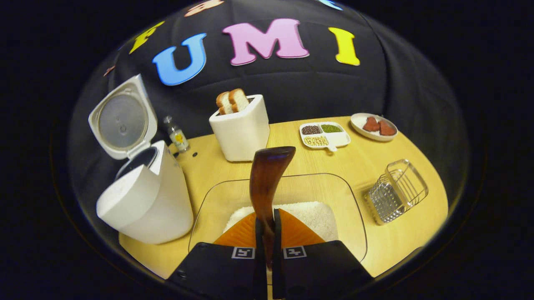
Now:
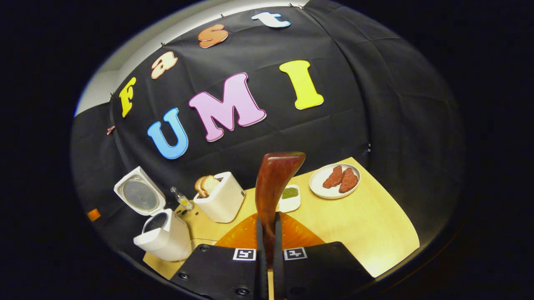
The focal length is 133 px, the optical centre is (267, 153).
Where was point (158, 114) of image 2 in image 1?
[177, 40]
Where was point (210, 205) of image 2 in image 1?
[238, 123]
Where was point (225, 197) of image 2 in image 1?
[258, 117]
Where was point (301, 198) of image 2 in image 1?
[345, 136]
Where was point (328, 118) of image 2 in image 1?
[359, 78]
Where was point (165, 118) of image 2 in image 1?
[184, 42]
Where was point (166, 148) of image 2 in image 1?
[171, 73]
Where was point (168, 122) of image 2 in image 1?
[187, 45]
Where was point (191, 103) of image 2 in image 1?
[226, 29]
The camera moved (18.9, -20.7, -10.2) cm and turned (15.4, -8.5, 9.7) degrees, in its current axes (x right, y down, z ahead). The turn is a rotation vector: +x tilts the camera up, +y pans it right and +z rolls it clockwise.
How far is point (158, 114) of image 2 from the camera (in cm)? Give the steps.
Match in image 1: (177, 40)
Lens distortion: too large to triangulate
Estimated depth ~ 62.2 cm
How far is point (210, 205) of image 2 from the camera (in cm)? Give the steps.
Match in image 1: (238, 123)
Lens distortion: too large to triangulate
Estimated depth ~ 43.3 cm
